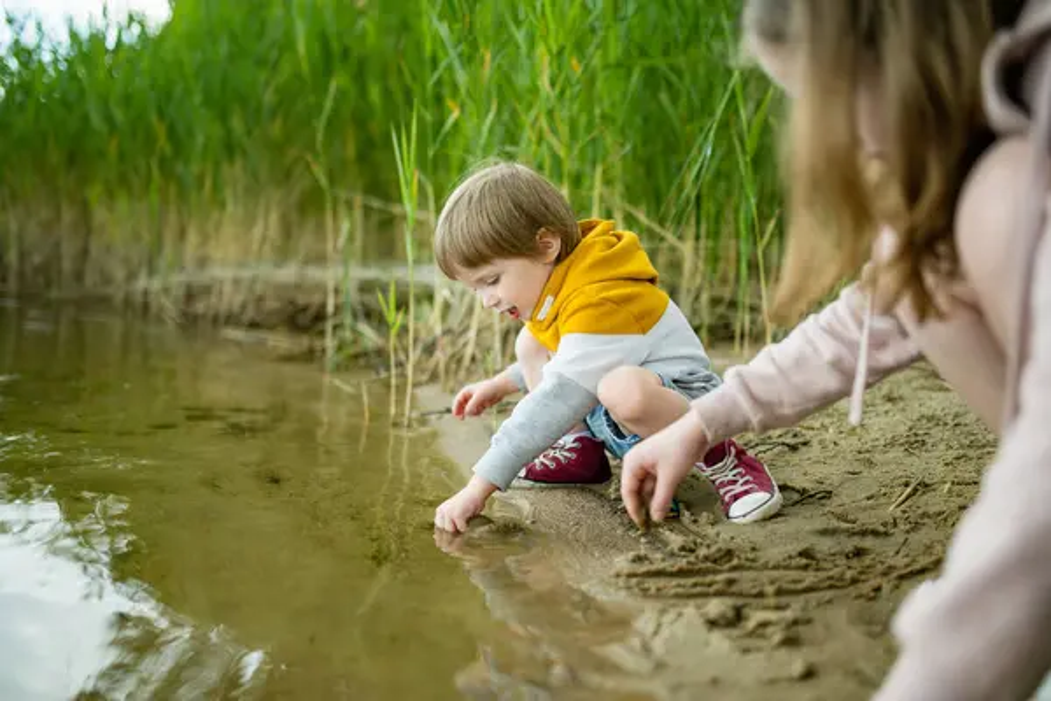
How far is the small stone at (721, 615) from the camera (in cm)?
118.4
